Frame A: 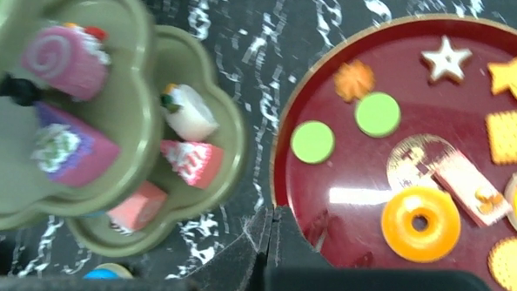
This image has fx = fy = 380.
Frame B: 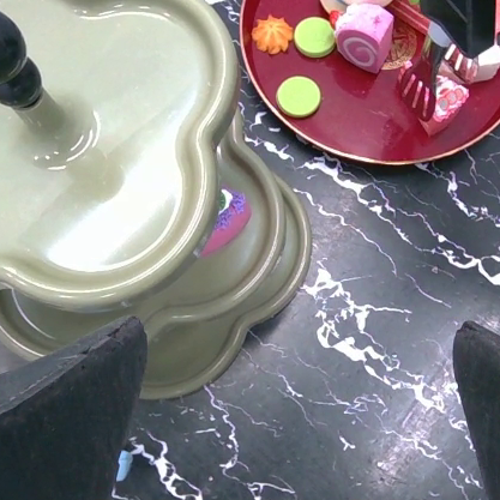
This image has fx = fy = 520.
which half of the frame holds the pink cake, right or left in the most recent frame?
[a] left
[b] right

[b] right

